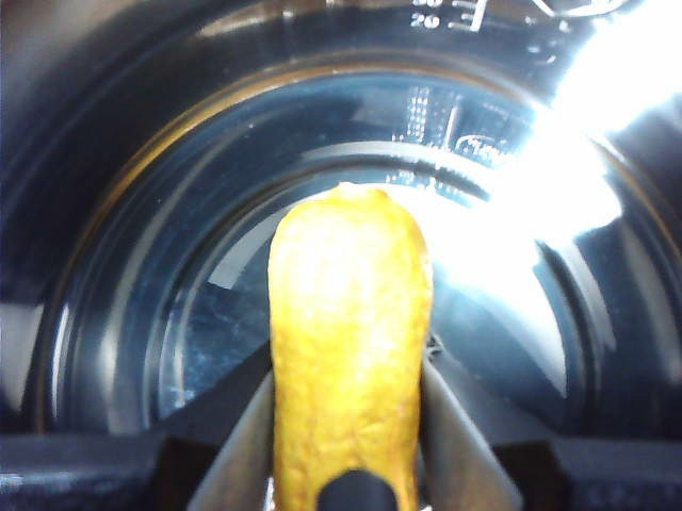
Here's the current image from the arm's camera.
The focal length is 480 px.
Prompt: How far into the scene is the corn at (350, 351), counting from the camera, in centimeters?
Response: 9.5 centimeters

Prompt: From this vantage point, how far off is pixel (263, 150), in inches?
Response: 6.2 inches

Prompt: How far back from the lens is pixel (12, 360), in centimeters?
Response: 12.7 centimeters

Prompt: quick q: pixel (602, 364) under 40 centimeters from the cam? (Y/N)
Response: Y

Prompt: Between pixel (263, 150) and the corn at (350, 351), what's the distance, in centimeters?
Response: 8.6 centimeters

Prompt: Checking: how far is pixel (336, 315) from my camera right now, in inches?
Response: 3.8 inches

